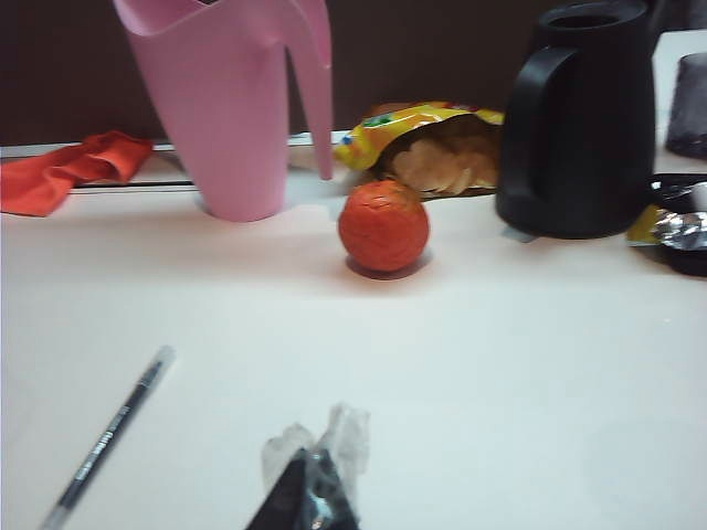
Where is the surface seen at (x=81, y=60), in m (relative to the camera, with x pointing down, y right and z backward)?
(-0.274, -0.376, -0.680)

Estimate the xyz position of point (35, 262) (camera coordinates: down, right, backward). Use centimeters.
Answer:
(-0.1, -31.2, -48.6)

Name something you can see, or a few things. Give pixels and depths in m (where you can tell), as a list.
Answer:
- orange ball [383, 225]: 0.374 m
- water-based pen [104, 442]
- black jug [573, 123]: 0.385 m
- opened yellow chip bag [425, 144]: 0.543 m

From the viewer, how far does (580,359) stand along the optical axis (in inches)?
12.15

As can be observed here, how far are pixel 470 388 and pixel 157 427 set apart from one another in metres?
0.184

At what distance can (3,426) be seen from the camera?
12.06 inches

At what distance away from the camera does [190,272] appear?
0.444m

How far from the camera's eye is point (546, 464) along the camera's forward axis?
24.9 centimetres

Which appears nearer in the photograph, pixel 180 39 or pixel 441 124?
pixel 180 39

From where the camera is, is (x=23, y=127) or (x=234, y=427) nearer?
(x=234, y=427)

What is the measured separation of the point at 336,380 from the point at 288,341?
0.053m

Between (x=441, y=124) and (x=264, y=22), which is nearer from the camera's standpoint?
(x=264, y=22)

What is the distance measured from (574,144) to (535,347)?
0.170 meters

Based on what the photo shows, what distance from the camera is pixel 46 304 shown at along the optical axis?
421 millimetres

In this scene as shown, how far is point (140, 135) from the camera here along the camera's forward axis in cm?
73.5

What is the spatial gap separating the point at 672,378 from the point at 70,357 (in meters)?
0.391

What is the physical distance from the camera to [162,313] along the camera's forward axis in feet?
1.292

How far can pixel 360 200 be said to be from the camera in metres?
0.384
